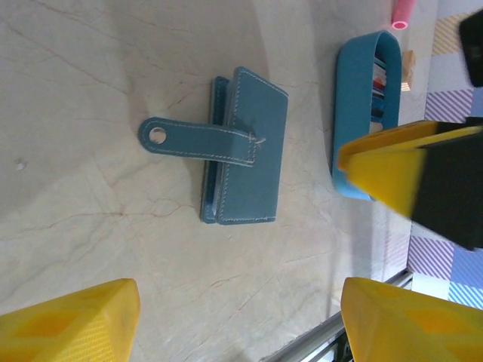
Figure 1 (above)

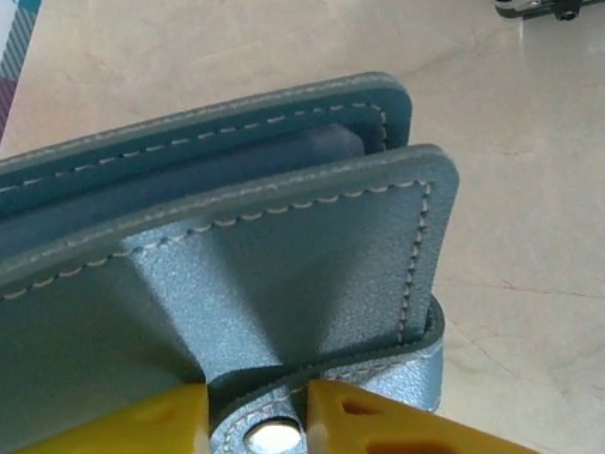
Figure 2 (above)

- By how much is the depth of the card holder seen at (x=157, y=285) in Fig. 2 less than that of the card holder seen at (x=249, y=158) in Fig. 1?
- 13.8 centimeters
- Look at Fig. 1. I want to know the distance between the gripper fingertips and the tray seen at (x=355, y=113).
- 27.5 centimeters
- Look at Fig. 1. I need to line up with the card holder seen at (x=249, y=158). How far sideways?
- 0.8 centimeters right
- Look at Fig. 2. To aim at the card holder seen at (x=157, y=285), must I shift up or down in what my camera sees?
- Up
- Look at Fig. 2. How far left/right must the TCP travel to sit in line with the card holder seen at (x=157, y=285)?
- 1.3 centimeters left
